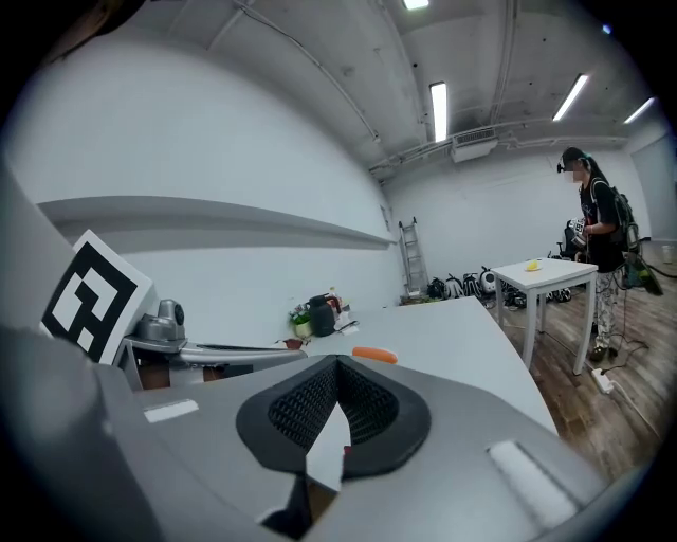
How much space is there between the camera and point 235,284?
0.699m

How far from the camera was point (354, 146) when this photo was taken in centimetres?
231.7

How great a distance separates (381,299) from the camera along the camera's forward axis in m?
2.222

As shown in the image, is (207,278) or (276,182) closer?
(207,278)

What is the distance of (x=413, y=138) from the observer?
7.732 ft

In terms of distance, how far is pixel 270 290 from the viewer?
0.858m

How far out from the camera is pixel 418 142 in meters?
2.471

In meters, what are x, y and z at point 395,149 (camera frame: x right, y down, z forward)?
(1.115, -2.433, 2.643)

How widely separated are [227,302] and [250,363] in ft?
2.387

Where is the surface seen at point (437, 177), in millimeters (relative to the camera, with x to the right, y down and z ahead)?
(2262, -2177, 3034)

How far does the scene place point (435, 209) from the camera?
314.2cm

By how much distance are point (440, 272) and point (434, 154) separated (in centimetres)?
272.8

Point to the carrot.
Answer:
(376, 357)

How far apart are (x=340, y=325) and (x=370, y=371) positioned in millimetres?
814

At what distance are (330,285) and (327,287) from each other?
5.3 cm

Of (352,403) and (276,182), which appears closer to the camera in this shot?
(352,403)

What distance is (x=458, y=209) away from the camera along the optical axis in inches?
112.57

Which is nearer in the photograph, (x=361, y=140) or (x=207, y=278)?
(x=207, y=278)
